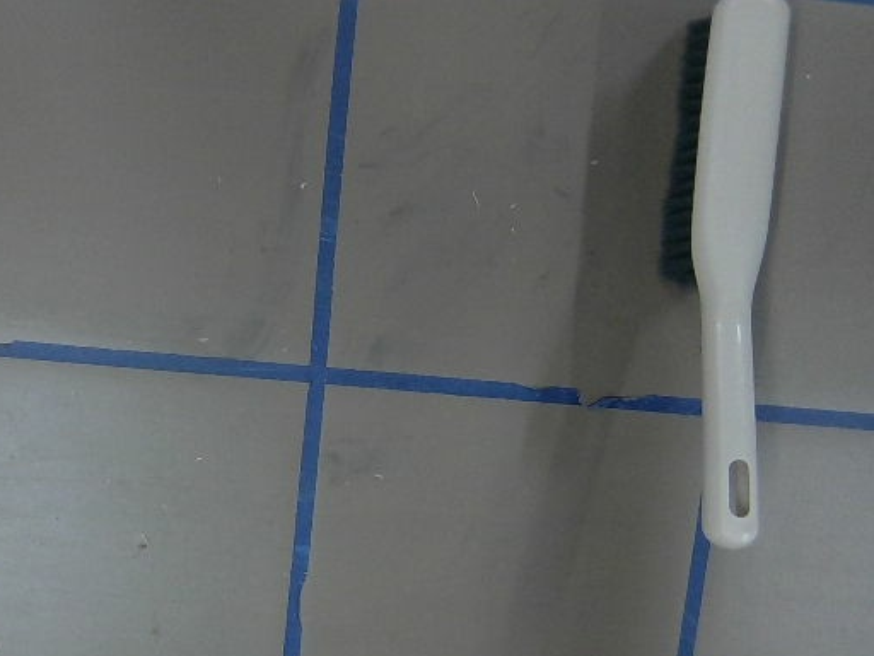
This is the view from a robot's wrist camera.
### wondering how long the handle seen at (x=731, y=472) is
Give it in cm.
11.4 cm

### How wide do my fingers need to spread to hold the handle seen at (x=731, y=472) (cm)?
2.4 cm

